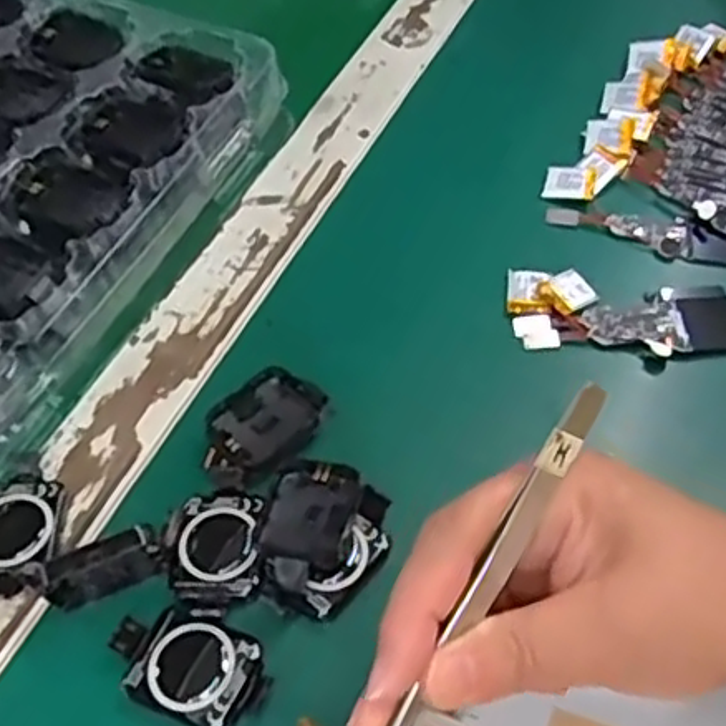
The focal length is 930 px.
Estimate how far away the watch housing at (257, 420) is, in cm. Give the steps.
Edges: (206, 472), (318, 387)
True size ≈ 5.6 cm
Size in pixels = √((318 − 206)² + (472 − 387)²) = 141 px
Distance = focal length × true size / size in pixels = 930 × 5.6 / 141 = 36.9 cm
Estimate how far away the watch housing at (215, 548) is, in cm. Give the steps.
Edges: (216, 491), (216, 605)
True size ≈ 4.1 cm
Size in pixels = 605 − 491 = 114 px
Distance = focal length × true size / size in pixels = 930 × 4.1 / 114 = 33.4 cm
